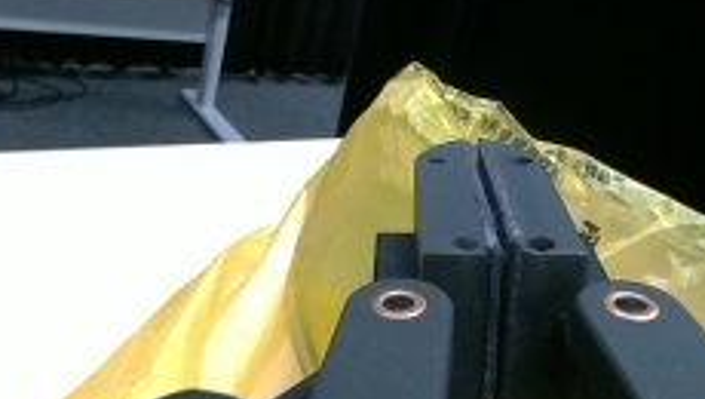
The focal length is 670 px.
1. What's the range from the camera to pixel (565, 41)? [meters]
1.58 m.
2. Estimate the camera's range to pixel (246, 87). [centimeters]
Somewhere near 269 cm.
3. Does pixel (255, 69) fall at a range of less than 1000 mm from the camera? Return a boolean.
False
